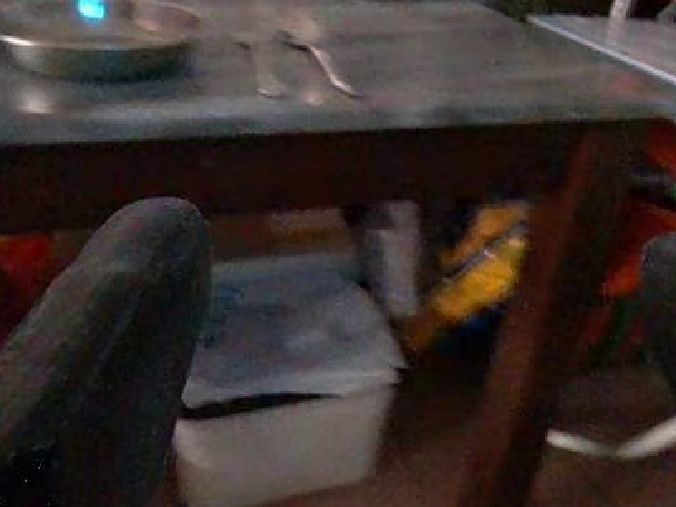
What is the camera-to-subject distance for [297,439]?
0.977 metres

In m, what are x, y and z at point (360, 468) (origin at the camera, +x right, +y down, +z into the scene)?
(0.036, 0.332, 1.068)

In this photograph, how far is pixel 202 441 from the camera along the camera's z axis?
92.3cm

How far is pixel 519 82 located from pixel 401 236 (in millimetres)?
502

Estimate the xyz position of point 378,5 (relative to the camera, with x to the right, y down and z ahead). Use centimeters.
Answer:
(4.7, -28.8, 75.7)

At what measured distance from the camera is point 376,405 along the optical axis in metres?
0.982

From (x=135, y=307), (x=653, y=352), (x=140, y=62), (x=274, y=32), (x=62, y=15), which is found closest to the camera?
(x=135, y=307)

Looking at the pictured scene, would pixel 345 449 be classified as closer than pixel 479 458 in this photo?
No

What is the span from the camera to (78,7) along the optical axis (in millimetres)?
524

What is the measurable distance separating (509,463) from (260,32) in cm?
56.9

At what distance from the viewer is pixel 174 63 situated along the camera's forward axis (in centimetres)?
46.6

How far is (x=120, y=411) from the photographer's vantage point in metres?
0.071

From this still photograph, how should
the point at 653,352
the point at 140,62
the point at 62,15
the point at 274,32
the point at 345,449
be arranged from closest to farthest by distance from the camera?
the point at 653,352 < the point at 140,62 < the point at 62,15 < the point at 274,32 < the point at 345,449

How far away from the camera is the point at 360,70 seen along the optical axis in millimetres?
533

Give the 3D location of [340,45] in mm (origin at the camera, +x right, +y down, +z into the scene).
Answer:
(2, -187, 590)

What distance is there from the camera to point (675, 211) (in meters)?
1.093

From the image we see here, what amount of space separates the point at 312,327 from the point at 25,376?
2.995 feet

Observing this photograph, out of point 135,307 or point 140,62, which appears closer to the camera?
point 135,307

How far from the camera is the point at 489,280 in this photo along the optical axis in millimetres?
972

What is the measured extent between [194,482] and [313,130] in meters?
0.688

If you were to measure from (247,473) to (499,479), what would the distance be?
1.212ft

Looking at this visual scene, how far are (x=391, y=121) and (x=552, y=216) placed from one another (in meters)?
0.249

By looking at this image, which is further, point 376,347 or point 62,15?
point 376,347
